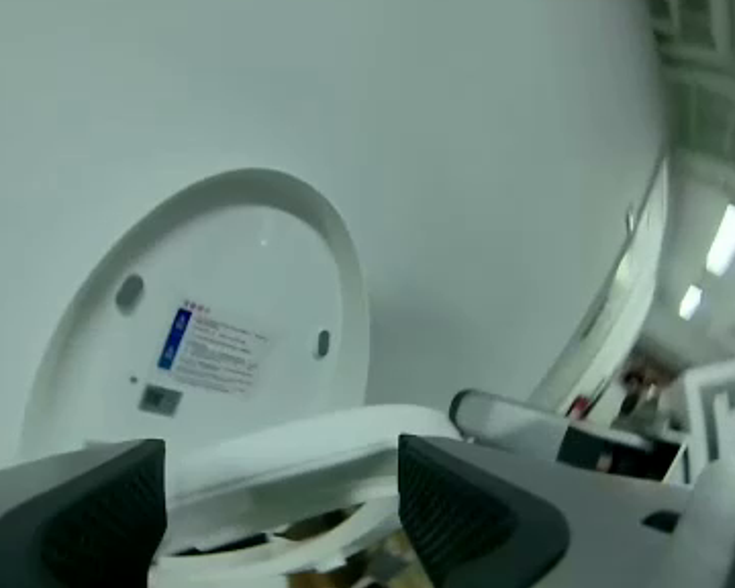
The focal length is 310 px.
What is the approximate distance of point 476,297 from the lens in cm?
79.1

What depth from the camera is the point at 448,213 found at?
59.6cm

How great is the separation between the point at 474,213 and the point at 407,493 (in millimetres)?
644

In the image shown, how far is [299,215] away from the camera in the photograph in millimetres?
381

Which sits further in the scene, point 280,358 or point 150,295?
point 280,358

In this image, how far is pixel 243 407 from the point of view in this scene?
0.397m

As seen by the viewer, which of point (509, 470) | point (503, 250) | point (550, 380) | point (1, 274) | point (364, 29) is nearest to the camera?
point (509, 470)

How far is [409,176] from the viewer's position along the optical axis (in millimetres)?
505

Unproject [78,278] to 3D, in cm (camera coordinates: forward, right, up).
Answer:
(24.7, -31.7, 1.7)

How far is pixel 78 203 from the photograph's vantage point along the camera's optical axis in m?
0.229

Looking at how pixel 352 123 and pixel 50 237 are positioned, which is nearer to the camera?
pixel 50 237

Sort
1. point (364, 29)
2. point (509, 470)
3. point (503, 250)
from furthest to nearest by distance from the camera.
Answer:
1. point (503, 250)
2. point (364, 29)
3. point (509, 470)

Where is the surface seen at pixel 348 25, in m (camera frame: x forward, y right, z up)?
(0.342, -0.005, 0.360)

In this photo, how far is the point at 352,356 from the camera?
17.73 inches

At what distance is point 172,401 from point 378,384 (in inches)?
18.63

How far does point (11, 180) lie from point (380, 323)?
0.612 meters

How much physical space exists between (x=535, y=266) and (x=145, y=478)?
1.067m

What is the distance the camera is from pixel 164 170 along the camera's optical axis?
0.276 metres

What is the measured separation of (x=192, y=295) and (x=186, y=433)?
20.1 cm

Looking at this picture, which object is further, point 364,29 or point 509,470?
point 364,29

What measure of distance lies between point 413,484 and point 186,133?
37.5 cm

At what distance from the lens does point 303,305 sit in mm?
417

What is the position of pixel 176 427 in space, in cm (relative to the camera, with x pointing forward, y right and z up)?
(33.9, -24.6, -18.4)
